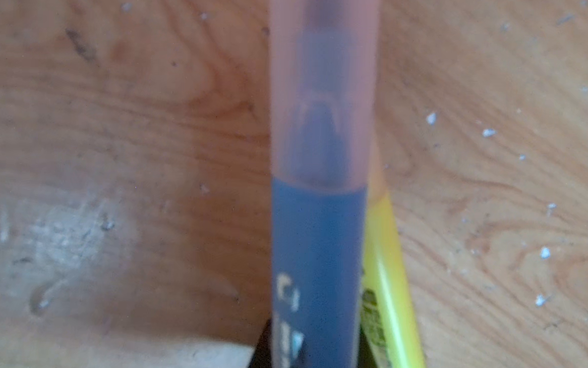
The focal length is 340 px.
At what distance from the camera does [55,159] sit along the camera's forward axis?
0.074 m

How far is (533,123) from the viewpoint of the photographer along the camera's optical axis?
93mm

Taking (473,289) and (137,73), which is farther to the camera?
(473,289)

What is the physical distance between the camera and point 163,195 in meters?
0.081

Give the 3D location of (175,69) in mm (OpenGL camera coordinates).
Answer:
(-25, 23, -71)

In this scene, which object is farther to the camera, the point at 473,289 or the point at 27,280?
the point at 473,289

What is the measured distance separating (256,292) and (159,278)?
0.082 ft

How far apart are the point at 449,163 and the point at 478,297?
4.7cm

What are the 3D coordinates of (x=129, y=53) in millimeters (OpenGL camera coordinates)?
(-34, 26, -69)

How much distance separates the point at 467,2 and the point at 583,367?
0.141 m

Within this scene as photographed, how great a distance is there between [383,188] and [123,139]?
64 mm

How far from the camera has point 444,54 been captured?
0.081 metres

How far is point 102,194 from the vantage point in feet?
0.259

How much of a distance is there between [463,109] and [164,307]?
0.301ft

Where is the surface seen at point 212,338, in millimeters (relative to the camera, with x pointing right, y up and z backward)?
(-22, -38, -98)

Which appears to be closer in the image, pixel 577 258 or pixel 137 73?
pixel 137 73

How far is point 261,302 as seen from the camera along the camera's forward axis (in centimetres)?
9.7

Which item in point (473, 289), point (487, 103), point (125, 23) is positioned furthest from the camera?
point (473, 289)

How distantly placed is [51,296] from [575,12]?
148 mm

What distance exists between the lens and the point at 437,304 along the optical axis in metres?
0.111

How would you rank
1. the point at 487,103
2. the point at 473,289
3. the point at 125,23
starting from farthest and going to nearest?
the point at 473,289 → the point at 487,103 → the point at 125,23

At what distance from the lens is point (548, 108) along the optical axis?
0.093 m

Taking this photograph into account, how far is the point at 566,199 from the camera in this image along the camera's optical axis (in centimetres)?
10.6
